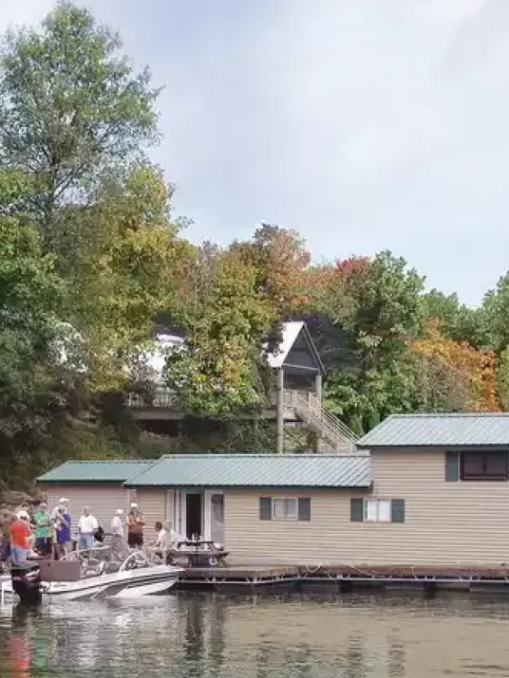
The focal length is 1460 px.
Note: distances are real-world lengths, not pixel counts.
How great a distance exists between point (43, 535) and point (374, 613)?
34.0ft

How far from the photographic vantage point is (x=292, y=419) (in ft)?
216

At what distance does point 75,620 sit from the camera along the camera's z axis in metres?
33.3

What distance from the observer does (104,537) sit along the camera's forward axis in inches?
1729

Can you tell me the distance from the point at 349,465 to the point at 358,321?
25.2 meters

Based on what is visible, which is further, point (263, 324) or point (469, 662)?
point (263, 324)

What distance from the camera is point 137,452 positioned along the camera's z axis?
202 feet

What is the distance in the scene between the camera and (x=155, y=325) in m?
64.2

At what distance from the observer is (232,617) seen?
113ft

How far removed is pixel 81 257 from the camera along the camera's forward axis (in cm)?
5654

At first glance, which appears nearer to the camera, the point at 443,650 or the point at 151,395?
the point at 443,650

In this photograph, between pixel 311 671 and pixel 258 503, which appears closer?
pixel 311 671

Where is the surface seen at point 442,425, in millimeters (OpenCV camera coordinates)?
(5587, 2574, 43413)

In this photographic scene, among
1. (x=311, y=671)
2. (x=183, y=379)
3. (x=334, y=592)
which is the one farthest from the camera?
(x=183, y=379)

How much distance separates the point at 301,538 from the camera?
145 feet

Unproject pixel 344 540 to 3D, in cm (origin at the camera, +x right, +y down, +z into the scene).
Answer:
(269, 606, 4364)

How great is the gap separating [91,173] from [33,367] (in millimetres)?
8482

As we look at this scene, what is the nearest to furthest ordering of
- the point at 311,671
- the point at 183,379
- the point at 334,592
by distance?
the point at 311,671, the point at 334,592, the point at 183,379

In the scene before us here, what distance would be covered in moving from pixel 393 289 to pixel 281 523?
1001 inches

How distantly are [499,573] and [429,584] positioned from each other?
2.09m

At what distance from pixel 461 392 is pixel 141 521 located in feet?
112

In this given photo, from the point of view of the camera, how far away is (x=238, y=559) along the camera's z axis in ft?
147

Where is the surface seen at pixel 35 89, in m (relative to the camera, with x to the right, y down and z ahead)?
(-8.47, -9.67, 56.58)
